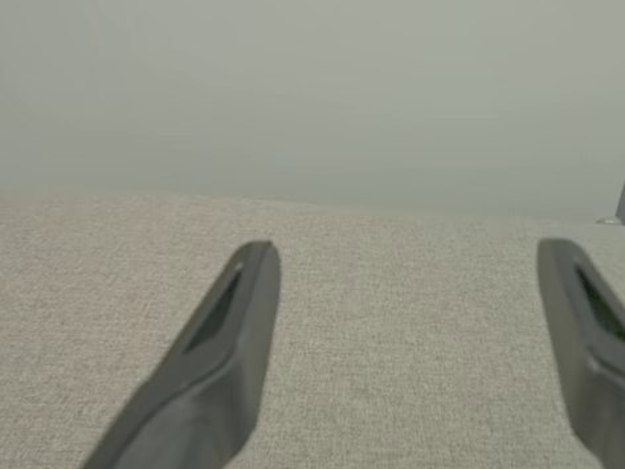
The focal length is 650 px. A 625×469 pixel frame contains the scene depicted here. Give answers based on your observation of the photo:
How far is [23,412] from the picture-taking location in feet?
1.00

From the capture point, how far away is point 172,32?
708mm

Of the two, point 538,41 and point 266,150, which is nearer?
point 538,41

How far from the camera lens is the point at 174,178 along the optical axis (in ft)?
2.59

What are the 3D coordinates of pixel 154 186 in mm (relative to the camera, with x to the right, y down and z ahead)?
(-181, -57, 797)

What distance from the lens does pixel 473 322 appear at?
1.156ft

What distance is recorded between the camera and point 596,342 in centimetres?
7.9

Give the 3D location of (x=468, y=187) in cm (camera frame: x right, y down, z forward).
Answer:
(18.5, -5.4, 76.5)

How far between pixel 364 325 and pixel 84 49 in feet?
1.71

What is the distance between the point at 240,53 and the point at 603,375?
67.9 cm

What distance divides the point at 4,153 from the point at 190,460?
0.80 m

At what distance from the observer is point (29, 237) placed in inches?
17.63

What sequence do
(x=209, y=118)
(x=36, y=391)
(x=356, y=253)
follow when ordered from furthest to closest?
(x=209, y=118)
(x=356, y=253)
(x=36, y=391)

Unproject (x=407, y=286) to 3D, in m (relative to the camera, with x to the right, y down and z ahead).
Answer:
(0.056, 0.031, 0.386)

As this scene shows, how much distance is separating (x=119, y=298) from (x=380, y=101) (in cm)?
42.9

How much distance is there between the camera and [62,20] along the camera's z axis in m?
0.71

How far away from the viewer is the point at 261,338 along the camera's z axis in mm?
95

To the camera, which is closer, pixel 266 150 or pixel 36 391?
pixel 36 391

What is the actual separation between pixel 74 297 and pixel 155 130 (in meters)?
0.41

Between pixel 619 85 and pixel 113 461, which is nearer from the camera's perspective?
pixel 113 461

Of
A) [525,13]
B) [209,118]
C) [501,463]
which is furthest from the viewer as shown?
[209,118]

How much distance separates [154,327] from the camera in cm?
35.4

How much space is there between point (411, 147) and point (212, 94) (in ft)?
0.75
